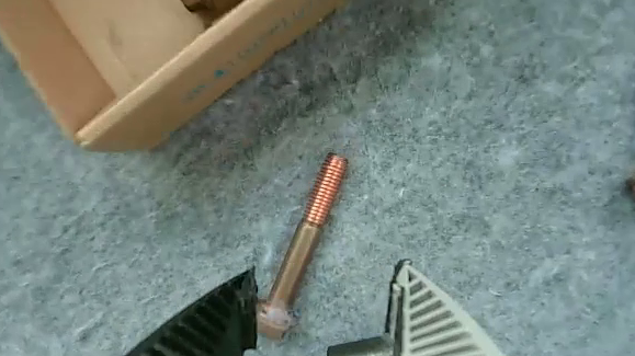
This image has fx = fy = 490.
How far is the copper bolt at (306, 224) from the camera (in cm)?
18.5
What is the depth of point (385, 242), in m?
0.192
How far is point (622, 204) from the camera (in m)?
0.176
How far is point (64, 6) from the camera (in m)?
0.205
